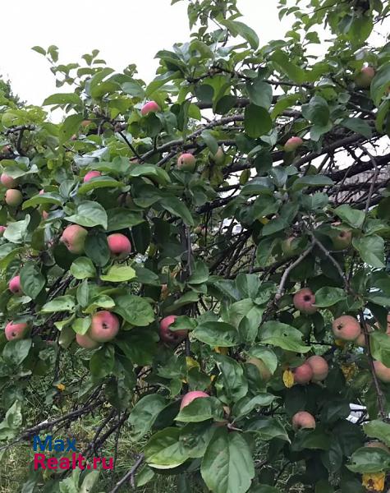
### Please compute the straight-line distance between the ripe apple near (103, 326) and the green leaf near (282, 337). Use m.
0.30

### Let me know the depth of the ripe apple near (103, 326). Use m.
1.26

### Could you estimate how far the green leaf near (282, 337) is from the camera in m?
1.23

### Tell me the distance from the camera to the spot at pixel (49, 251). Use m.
1.40

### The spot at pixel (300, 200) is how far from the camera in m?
1.49

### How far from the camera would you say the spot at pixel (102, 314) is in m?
1.25

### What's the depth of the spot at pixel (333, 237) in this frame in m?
1.43

